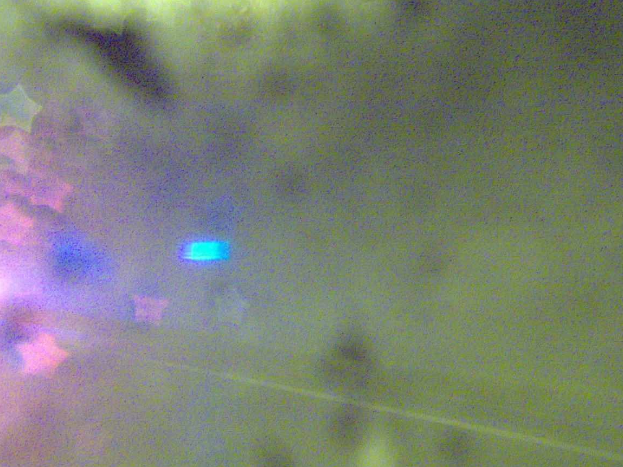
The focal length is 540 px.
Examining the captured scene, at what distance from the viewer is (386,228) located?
6.95 m

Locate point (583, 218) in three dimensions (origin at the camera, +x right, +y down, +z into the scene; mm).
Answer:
(2699, -150, 5718)

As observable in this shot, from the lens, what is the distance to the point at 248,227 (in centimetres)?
831

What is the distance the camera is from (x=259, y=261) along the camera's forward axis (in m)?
8.10

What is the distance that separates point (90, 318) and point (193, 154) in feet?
13.5

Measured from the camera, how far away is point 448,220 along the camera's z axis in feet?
21.3

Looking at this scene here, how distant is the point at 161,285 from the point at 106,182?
2671 millimetres

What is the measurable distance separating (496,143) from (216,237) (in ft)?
14.8

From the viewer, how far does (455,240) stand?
254 inches

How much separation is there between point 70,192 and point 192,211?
3.99 m

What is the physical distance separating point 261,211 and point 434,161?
2.74 meters

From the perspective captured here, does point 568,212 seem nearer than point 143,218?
Yes

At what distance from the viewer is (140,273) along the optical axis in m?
9.81

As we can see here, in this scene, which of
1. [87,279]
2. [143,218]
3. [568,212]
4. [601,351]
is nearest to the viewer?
[601,351]

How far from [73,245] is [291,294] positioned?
6.10 meters

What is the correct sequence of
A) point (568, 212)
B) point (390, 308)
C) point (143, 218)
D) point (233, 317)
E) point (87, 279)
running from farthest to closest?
point (87, 279) → point (143, 218) → point (233, 317) → point (390, 308) → point (568, 212)

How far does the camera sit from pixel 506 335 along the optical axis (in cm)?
594

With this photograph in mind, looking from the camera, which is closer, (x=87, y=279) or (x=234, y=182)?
(x=234, y=182)

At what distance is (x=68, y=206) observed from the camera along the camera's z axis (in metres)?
11.5

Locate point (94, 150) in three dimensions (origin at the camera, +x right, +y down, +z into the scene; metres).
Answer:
(-4.38, -1.62, 10.57)

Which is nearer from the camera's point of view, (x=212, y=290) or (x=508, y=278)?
(x=508, y=278)

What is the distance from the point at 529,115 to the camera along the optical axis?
5.92 meters

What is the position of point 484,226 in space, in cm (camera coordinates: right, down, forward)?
(191, -8, 626)
